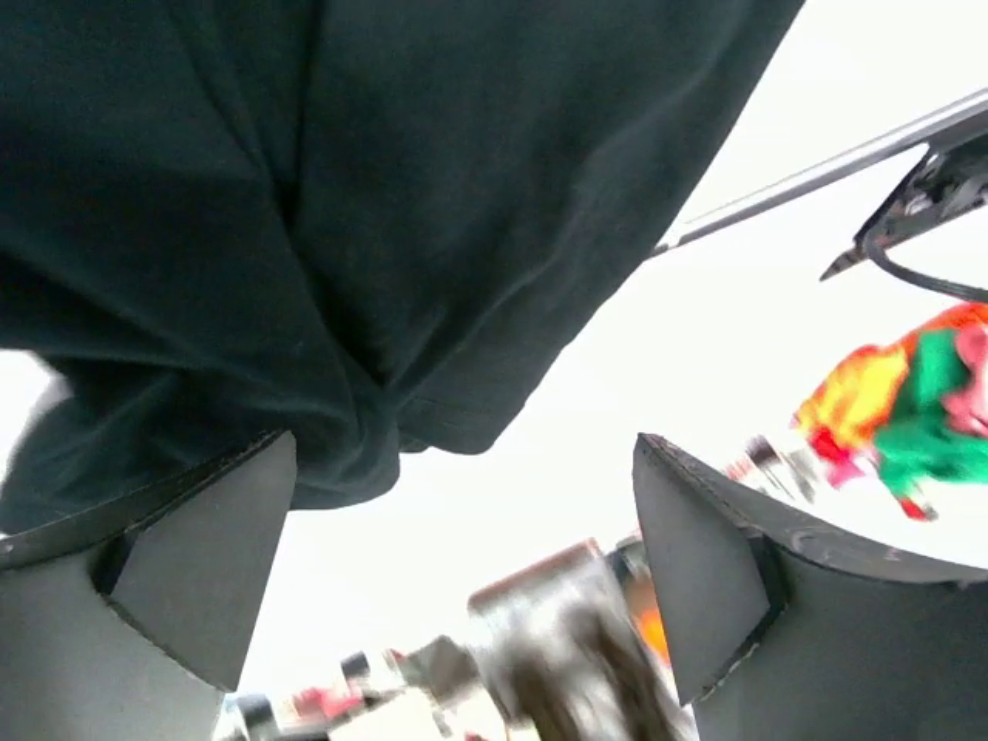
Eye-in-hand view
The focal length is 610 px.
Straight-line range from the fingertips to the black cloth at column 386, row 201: 2.6 inches.
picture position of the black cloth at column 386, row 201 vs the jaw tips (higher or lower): Higher.
